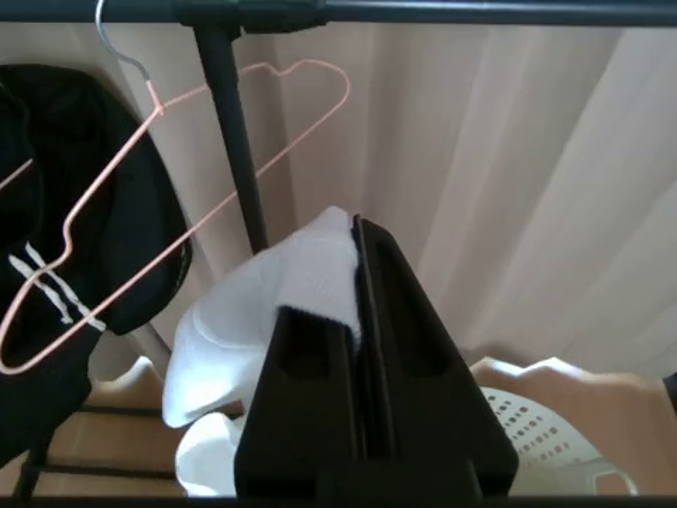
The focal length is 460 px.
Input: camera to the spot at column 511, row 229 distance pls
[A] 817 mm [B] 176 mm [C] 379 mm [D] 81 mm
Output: A
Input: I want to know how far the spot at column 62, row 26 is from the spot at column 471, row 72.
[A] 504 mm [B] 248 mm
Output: A
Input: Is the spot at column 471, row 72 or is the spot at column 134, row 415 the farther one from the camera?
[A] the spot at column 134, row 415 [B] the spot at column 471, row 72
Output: A
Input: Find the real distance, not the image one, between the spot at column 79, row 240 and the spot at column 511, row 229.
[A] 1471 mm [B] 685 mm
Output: B
